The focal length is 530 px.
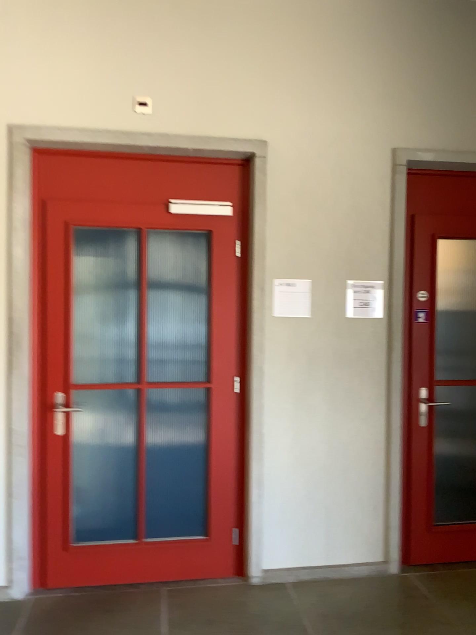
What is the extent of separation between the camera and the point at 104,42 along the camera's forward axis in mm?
2832

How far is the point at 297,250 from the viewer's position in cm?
301

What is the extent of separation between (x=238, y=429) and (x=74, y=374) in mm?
1384

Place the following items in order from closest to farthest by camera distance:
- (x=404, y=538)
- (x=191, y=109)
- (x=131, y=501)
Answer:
1. (x=191, y=109)
2. (x=404, y=538)
3. (x=131, y=501)

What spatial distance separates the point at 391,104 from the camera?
3.07 m

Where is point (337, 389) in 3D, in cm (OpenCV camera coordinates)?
(58, 45, 306)

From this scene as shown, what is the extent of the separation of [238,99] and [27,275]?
150cm

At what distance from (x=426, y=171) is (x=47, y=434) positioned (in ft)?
8.67

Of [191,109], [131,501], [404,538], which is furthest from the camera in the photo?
[131,501]

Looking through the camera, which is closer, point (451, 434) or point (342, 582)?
point (342, 582)

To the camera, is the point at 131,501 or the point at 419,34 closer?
the point at 419,34

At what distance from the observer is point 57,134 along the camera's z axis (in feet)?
9.16

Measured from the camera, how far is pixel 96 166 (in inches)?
115

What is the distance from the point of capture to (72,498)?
3.69 m

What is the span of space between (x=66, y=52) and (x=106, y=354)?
1905 mm

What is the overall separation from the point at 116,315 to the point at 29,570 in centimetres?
144

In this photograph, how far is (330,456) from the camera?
3.06m

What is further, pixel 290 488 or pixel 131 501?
pixel 131 501

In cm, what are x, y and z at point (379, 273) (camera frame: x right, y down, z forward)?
(82, -22, 308)

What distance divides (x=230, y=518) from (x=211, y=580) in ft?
1.16

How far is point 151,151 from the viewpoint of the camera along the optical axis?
290cm

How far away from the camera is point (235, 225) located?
3.04 metres

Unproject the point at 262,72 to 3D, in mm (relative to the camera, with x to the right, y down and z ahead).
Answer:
(144, -1330, 2961)
